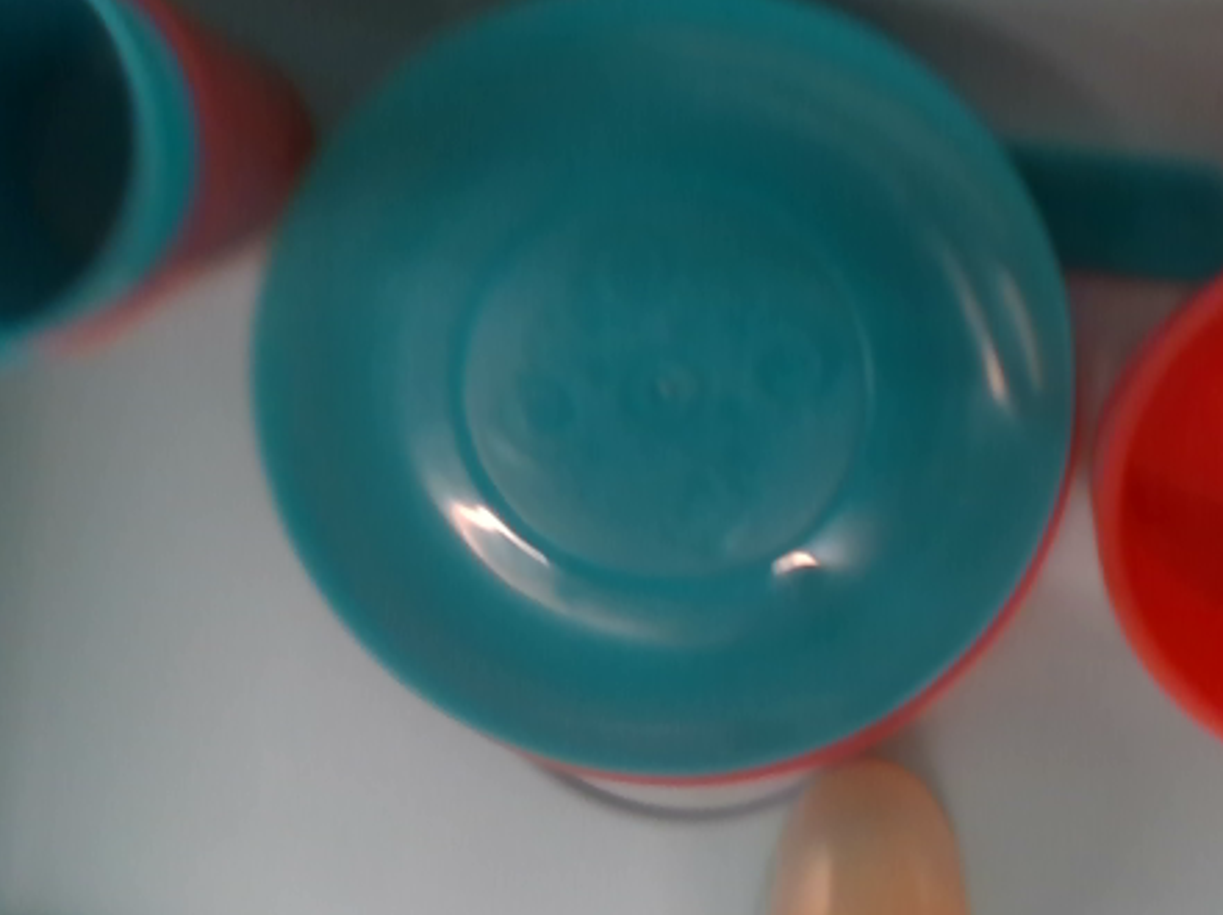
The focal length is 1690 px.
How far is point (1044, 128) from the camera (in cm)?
20.9
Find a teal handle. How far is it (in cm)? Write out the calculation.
Pixel: (1138, 209)
Edges: (1117, 275), (1131, 156)
Apparent span = √((1131 − 1117)² + (275 − 156)²) = 120 px
True span ≈ 1.5 cm
Depth = focal length × true span / apparent span = 1690 × 1.5 / 120 = 21.1 cm
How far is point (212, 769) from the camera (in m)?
0.23
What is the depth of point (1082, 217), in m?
0.21
